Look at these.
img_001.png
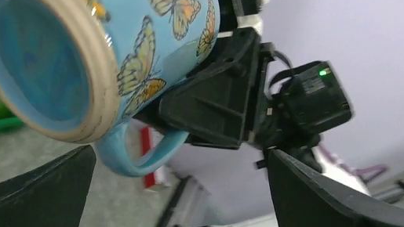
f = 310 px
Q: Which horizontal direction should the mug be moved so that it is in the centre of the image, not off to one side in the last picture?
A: right
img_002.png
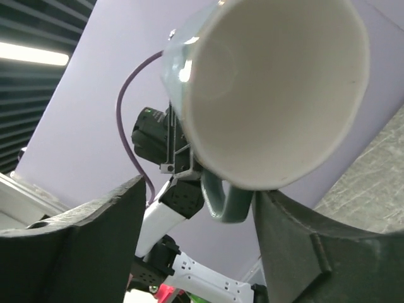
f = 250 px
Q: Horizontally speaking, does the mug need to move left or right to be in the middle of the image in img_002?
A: left
